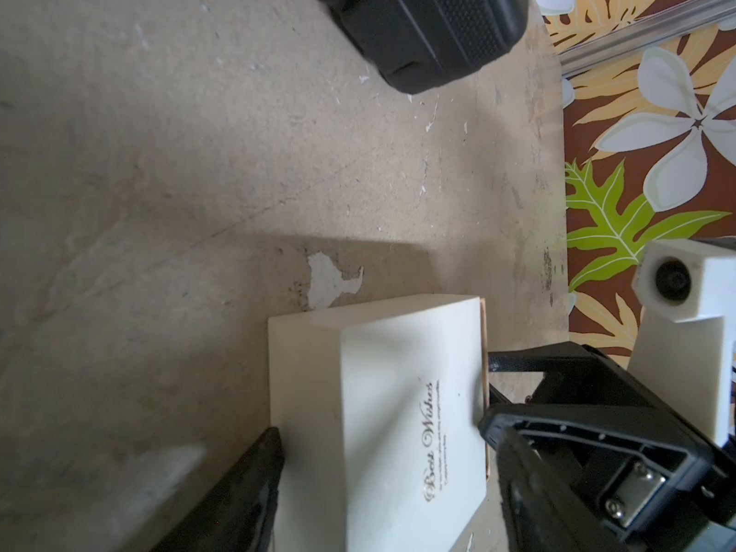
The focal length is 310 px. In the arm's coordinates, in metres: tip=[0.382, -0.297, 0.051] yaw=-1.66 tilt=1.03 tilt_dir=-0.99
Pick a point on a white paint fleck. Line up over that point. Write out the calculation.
White paint fleck: at (329, 286)
Where the gripper would land: (394, 446)
Offset right in the picture ≈ 0.002 m
Offset up in the picture ≈ 0.047 m
Picture right, in the arm's axes = (cos(yaw), sin(yaw)) = (cos(-1.66), sin(-1.66)) = (-0.089, -0.996)
Picture up, in the arm's axes = (-sin(yaw), cos(yaw)) = (0.996, -0.089)
Move = offset right × picture right + offset up × picture up = 0.002 × (-0.089, -0.996) + 0.047 × (0.996, -0.089) = (0.047, -0.006) m
Target = tip + move = (0.382, -0.297) + (0.047, -0.006) = (0.429, -0.303) m
Distance to move = √(0.047² + (-0.006)²) = 0.047 m
Lined up before the move (within 0.02 m)? 0.047 ≥ 0.02, so no
